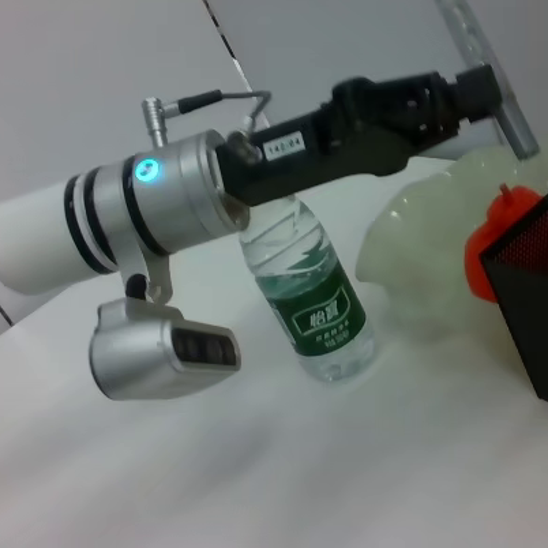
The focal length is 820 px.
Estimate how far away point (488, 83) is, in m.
0.414
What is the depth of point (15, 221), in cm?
45.9
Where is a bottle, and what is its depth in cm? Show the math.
Location: (292, 261)
Edges: (271, 307), (344, 270)
Apparent size = sqrt((344 - 271)^2 + (307 - 270)^2) = 82 px
Real size ≈ 5.7 cm
Distance from the camera = focal length * real size / apparent size = 820 * 5.7 / 82 = 57.0 cm
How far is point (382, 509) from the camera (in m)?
0.477
